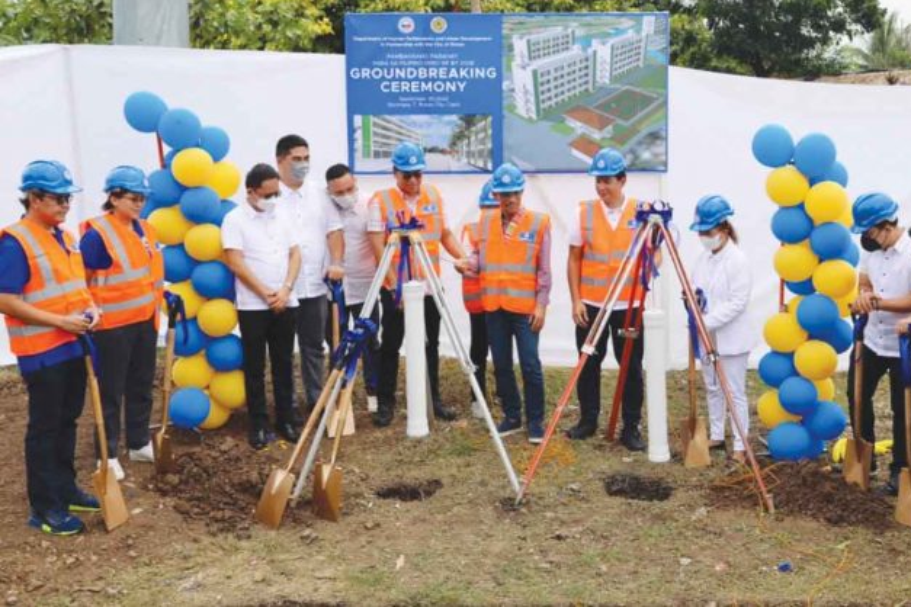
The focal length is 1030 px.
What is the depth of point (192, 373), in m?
6.207
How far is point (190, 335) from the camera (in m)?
6.125
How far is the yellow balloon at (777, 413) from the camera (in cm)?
583.6
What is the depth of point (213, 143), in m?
6.172
